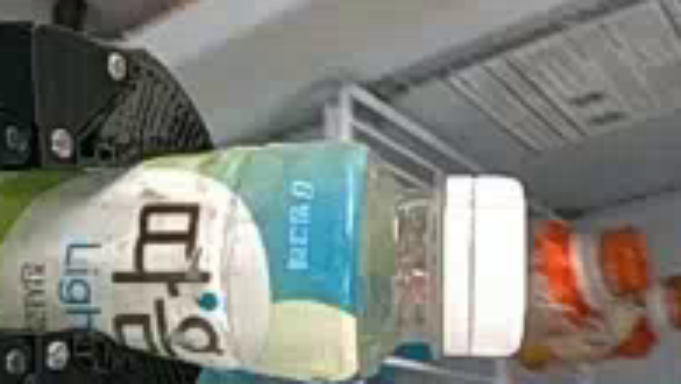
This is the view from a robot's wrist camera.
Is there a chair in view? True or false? false
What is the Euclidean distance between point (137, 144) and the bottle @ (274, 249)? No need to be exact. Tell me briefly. Approximately 4 cm.
